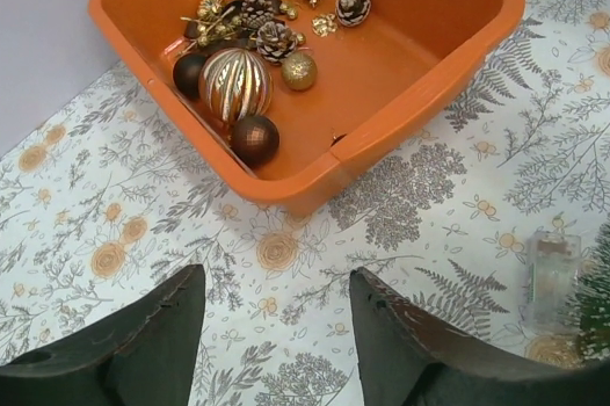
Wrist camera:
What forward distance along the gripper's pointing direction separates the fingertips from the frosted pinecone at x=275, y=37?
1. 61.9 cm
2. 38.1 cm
2. 38.1 cm

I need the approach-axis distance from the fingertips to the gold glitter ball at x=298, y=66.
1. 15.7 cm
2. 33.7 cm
2. 33.7 cm

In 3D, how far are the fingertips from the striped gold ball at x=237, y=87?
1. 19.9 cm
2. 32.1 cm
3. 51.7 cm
2. 32.1 cm

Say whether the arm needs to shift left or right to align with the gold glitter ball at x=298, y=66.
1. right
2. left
1. right

